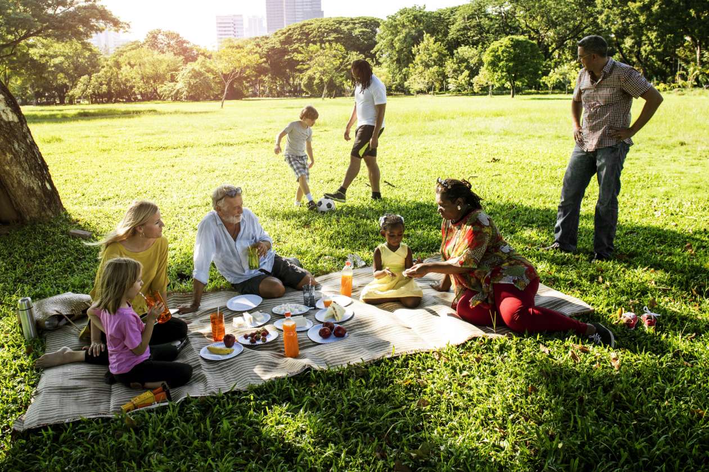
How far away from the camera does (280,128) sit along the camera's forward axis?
2123cm

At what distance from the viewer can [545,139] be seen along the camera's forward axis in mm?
15734

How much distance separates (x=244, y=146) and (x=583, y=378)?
574 inches

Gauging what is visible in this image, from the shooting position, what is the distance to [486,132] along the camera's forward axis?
17.7 m

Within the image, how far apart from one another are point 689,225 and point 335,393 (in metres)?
6.38

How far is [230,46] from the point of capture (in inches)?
1994

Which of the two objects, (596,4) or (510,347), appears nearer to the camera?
(510,347)

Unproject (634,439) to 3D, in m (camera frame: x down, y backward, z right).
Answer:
(1.23, -2.83, 1.70)

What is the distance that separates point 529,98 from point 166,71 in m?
40.1

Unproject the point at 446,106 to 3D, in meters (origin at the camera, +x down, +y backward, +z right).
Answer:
(-8.37, -30.12, 5.94)

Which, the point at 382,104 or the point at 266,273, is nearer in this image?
the point at 266,273

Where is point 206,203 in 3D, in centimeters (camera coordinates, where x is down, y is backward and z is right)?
(-62, -891, -283)

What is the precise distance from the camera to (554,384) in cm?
337

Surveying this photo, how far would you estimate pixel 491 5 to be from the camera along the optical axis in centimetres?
5900

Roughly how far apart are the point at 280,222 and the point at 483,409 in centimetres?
502

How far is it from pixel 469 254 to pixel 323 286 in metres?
1.82

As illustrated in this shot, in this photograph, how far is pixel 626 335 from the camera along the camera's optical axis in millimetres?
4027

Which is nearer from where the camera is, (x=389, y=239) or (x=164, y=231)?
(x=389, y=239)

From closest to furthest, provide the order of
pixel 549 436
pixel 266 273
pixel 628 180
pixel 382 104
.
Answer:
1. pixel 549 436
2. pixel 266 273
3. pixel 382 104
4. pixel 628 180

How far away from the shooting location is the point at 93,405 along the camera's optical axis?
3240 millimetres

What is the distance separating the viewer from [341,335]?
158 inches

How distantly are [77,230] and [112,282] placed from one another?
4.69 metres

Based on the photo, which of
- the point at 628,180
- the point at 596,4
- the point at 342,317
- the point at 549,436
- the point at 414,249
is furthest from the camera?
the point at 596,4
